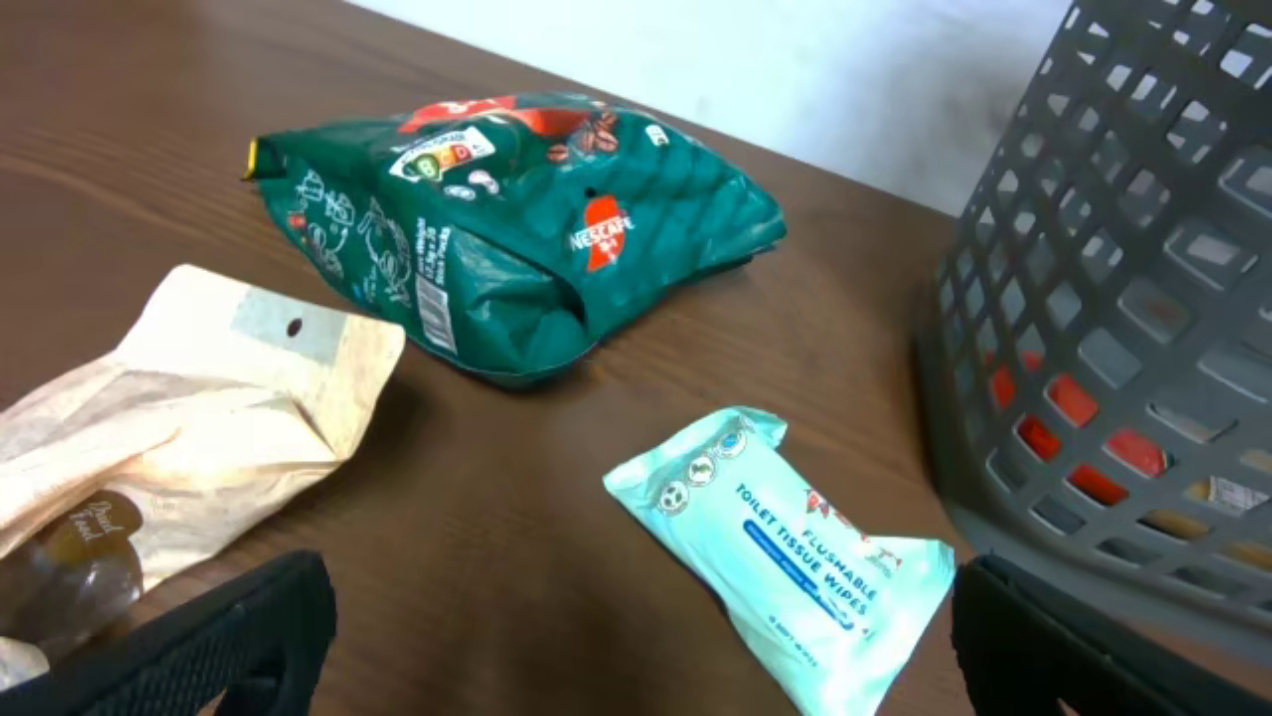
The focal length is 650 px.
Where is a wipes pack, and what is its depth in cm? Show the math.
Position in the image: (797, 547)
Endpoints: (693, 421), (906, 664)
Apparent size = √((906 − 693)² + (664 − 421)²) = 323 px
Real size ≈ 11.8 cm
Depth = focal length × real size / apparent size = 650 × 11.8 / 323 = 23.7 cm
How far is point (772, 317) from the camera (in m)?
0.40
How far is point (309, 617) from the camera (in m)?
0.09
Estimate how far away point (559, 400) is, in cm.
30.8
